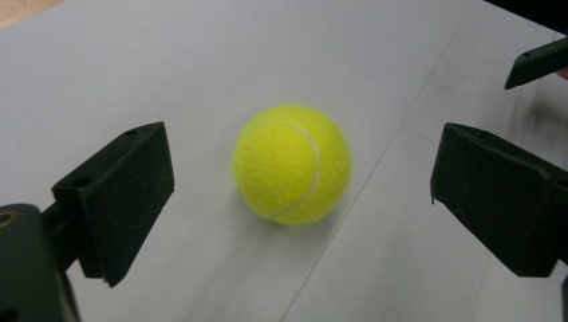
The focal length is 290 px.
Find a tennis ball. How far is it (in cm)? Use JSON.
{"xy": [291, 164], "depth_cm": 13.5}
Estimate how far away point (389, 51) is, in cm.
28.3
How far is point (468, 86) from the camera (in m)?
0.28
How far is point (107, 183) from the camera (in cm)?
6.4
